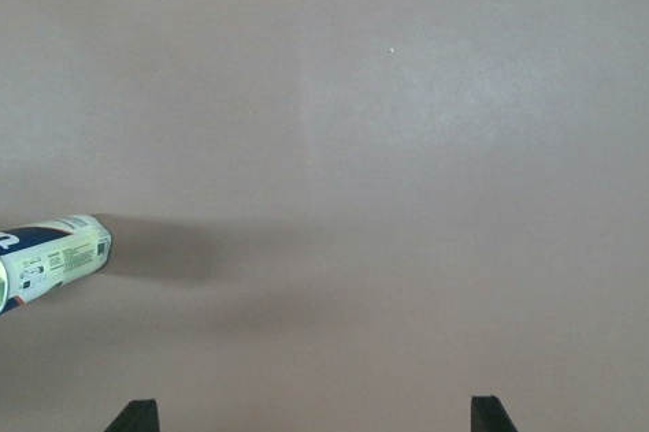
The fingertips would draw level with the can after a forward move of 29 centimetres.
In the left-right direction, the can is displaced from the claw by 28 centimetres to the left.
